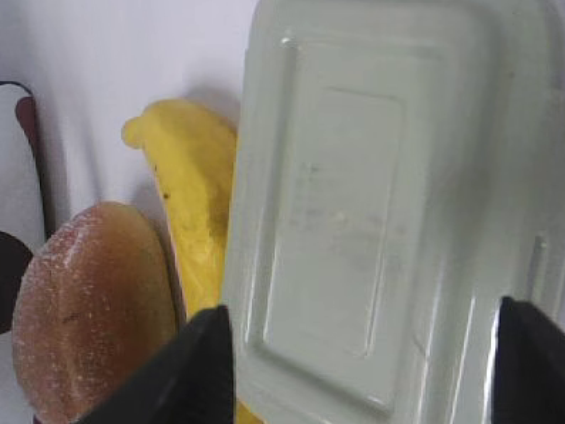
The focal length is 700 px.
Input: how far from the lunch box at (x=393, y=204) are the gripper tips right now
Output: About 6.1 cm.
